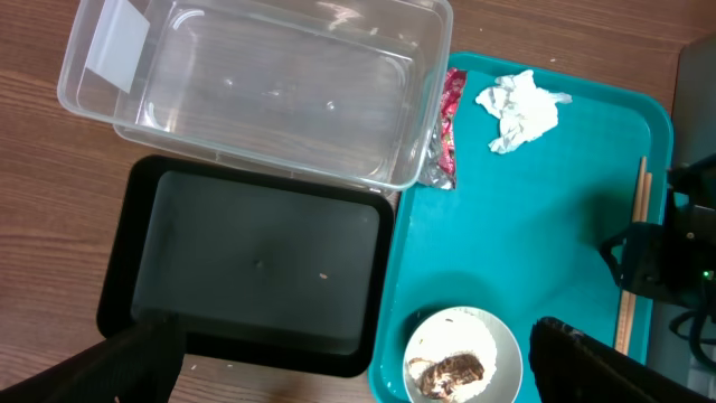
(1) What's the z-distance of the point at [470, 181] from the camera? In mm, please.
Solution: 421 millimeters.
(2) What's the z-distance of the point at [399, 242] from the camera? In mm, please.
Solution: 406 millimeters.
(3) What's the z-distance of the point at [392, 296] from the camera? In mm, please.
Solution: 403 millimeters.
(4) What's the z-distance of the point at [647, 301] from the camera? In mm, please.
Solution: 413 millimeters.
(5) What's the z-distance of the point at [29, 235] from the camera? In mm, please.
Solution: 384 millimeters.
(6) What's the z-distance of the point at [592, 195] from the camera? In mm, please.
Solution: 429 millimeters.
